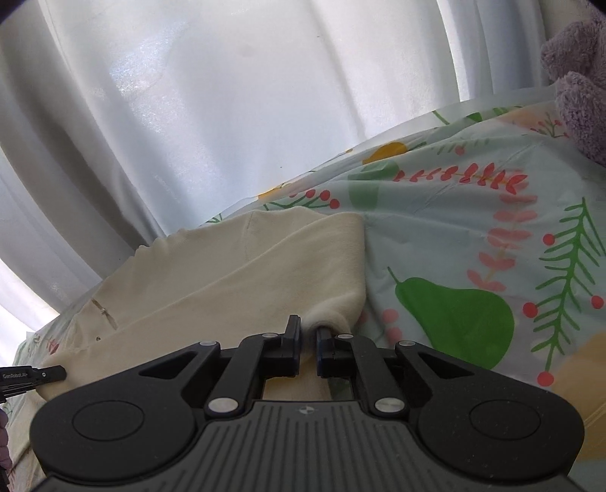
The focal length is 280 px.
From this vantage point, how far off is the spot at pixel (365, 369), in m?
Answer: About 0.073 meters.
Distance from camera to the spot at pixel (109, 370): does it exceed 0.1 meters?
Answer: Yes.
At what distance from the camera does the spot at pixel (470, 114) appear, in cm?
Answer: 29.8 centimeters.
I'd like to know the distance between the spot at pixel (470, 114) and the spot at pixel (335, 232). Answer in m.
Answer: roughly 0.289 meters
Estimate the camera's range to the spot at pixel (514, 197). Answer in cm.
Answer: Looks like 17.4 centimeters.
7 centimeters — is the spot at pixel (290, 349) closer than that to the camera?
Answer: No.
